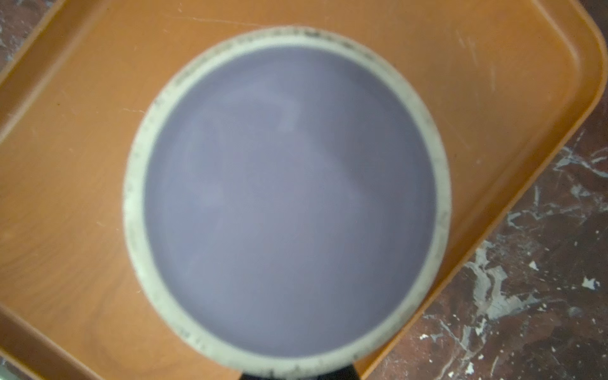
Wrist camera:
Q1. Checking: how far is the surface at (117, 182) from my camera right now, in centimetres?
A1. roughly 13.3 centimetres

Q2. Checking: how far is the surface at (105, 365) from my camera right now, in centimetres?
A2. roughly 14.1 centimetres

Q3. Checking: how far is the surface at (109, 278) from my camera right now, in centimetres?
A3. roughly 13.7 centimetres

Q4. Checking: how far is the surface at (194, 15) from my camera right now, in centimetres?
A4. roughly 12.8 centimetres

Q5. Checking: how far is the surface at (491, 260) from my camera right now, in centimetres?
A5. roughly 15.7 centimetres

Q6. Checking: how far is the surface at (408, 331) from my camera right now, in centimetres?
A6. roughly 15.7 centimetres

